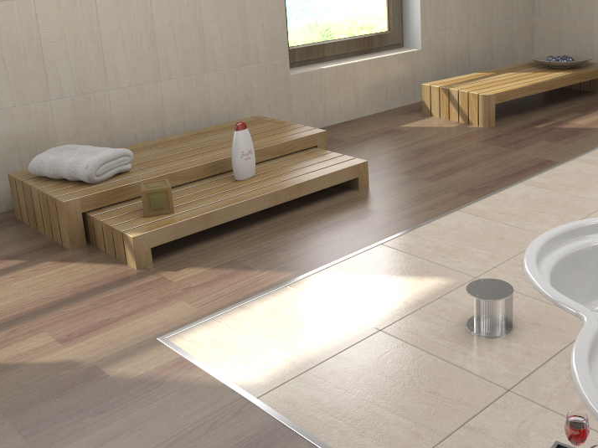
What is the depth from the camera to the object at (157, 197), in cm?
313.8
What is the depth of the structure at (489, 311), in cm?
237.9
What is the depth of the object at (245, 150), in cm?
351.6
